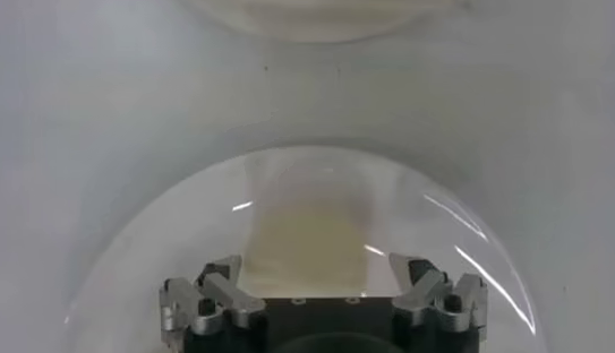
What's the as-the-crow-flies distance from the plate at pixel (117, 269) to the surface at (362, 17)? Give it in centimeters. Roughly is fine.

Approximately 24 cm.

Measure the surface at (25, 237) to the surface at (6, 91), straight line. Give it in centimeters. Roughly is fine.

Approximately 10 cm.

How much further from the lens than the plate at pixel (117, 269) is the surface at (362, 17)? Give it in centimeters. Roughly is fine.

Approximately 4 cm.

The surface at (25, 237) or the surface at (586, 72): which one is nearer the camera?

The surface at (25, 237).

From the camera, how far is the surface at (391, 273)? Give it in centimeters. Roughly is fine.

Approximately 25 cm.

Depth of the surface at (170, 82) from the viewer? Give it in centimeters. Roughly is fine.

Approximately 26 cm.

